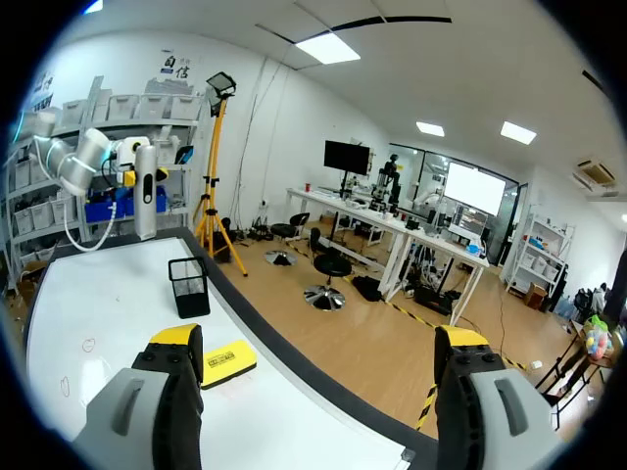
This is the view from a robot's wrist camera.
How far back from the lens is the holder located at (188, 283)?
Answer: 31.8 cm
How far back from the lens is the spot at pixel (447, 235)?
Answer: 181.0 cm
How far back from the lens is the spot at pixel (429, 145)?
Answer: 459.8 cm
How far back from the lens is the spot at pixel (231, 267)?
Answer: 196.1 cm
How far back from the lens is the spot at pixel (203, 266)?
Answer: 34.3 cm
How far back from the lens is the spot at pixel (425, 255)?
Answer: 254.3 cm
